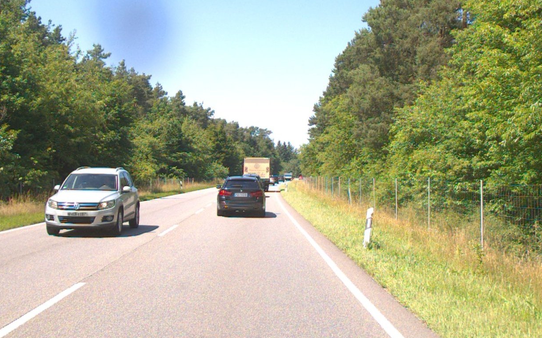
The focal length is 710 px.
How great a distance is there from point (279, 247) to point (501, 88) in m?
8.30

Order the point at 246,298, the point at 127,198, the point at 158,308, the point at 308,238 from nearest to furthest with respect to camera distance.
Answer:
the point at 158,308, the point at 246,298, the point at 308,238, the point at 127,198

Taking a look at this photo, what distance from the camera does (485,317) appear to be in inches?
282

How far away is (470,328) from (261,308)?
2.50m

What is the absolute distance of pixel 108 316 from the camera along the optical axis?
771 cm

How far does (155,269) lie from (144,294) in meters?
2.43

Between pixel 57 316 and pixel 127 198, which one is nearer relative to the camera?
pixel 57 316

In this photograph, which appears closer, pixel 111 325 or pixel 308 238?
pixel 111 325

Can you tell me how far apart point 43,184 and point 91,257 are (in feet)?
82.6

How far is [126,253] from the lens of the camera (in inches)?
544

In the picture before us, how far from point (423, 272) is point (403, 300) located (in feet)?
6.59

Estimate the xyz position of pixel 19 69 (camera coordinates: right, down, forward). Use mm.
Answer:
(-13244, -5001, 37534)

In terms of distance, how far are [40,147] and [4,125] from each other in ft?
8.35

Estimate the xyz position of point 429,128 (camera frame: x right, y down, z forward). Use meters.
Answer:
(6.65, -1.62, 30.03)

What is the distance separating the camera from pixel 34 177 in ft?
115

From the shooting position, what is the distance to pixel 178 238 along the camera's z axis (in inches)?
672

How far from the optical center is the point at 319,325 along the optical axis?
291 inches

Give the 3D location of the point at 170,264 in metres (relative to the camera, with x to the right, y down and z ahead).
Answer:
(-1.74, 1.57, 12.28)

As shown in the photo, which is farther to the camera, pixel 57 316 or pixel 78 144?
pixel 78 144

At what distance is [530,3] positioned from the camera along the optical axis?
14888 mm

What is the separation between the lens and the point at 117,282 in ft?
33.2

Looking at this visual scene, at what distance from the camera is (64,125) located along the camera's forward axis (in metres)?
40.0

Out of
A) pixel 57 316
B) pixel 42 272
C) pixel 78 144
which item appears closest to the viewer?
pixel 57 316
